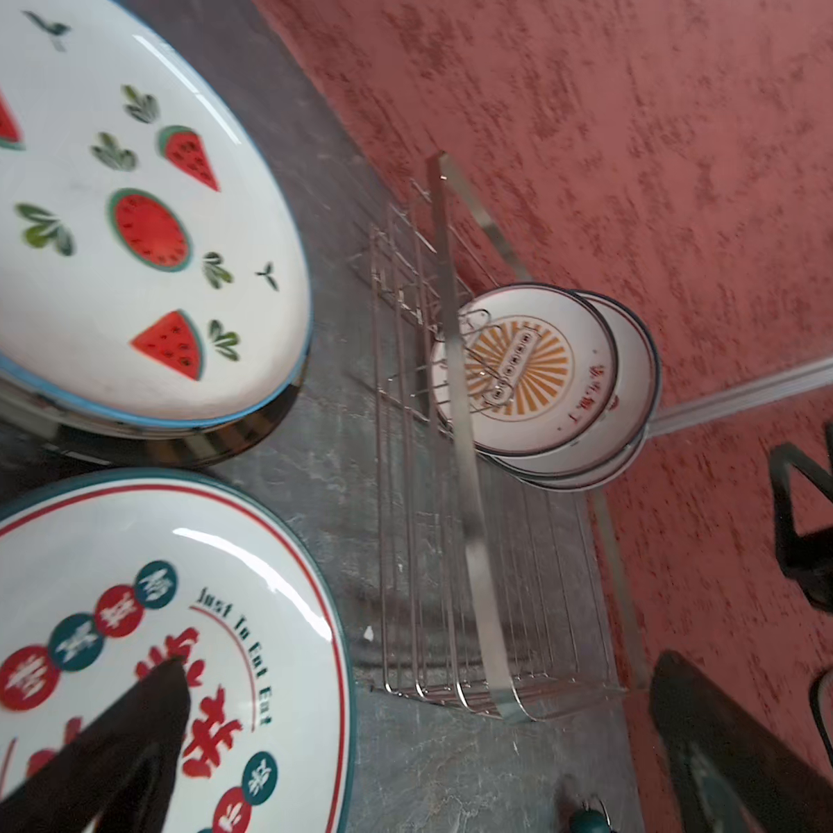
Look at the dish rack at pixel (492,600). Is the lettered plate at pixel (543,362) closer to the camera than that, or farther?
farther
Which lateral side of the fingertips, as seen in the photo, is the lettered plate at pixel (543,362) on?
right
As the frame is displayed, does the lettered plate at pixel (543,362) sit down or up from the dish rack at pixel (492,600)?
up
As seen in the frame, on which horizontal side of the dish rack at pixel (492,600) are the fingertips?
left
